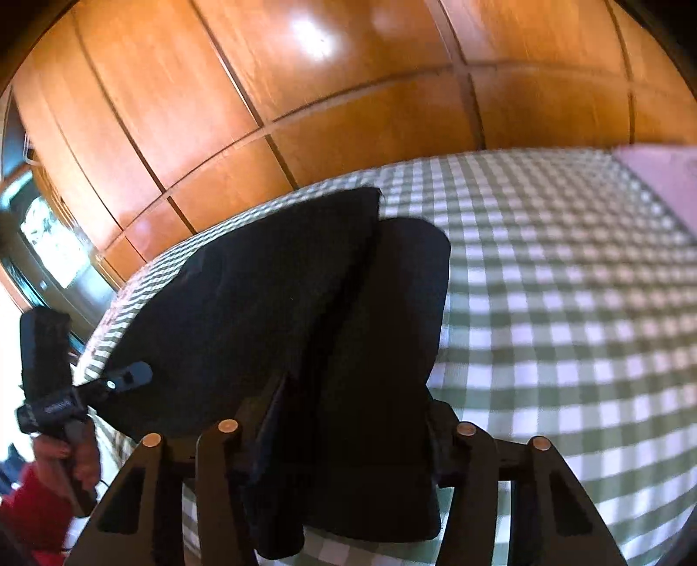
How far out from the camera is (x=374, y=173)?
1.235 feet

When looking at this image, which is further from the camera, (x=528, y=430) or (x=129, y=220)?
(x=129, y=220)

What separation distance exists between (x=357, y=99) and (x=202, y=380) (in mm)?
473

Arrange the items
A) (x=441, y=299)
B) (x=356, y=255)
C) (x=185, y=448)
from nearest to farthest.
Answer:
(x=185, y=448), (x=441, y=299), (x=356, y=255)

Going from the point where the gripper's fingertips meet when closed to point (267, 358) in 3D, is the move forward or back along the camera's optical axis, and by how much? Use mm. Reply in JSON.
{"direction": "forward", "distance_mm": 41}

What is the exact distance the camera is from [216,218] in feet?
2.039

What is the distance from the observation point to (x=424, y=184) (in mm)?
296

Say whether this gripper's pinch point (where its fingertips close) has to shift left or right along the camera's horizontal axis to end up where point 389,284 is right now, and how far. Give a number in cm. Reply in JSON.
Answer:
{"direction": "right", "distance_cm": 2.9}

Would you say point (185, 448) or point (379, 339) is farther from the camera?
point (379, 339)

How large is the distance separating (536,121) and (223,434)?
57.7 centimetres

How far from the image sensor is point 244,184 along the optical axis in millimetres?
539

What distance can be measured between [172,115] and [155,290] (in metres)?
0.406

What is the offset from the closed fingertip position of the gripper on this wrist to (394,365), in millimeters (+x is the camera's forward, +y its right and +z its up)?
(9, 25, 3)

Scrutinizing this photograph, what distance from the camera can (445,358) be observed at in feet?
0.465

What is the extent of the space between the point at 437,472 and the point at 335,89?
517 millimetres

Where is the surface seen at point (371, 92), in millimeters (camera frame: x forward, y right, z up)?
(358, 46, 357)

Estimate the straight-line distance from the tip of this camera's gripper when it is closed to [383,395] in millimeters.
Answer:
21

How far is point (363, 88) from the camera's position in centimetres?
35.4

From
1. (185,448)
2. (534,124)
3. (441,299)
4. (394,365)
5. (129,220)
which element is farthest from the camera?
(129,220)

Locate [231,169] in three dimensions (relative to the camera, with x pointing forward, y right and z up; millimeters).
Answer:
(513, -252, 295)

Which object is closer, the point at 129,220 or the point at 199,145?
the point at 199,145

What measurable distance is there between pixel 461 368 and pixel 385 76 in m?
0.458

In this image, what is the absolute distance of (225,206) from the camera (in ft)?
1.936

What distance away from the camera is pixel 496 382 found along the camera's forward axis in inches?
4.70

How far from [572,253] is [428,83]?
0.372m

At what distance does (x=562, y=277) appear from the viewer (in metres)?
0.141

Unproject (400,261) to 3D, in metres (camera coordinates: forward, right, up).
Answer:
(0.192, 0.041, 0.029)
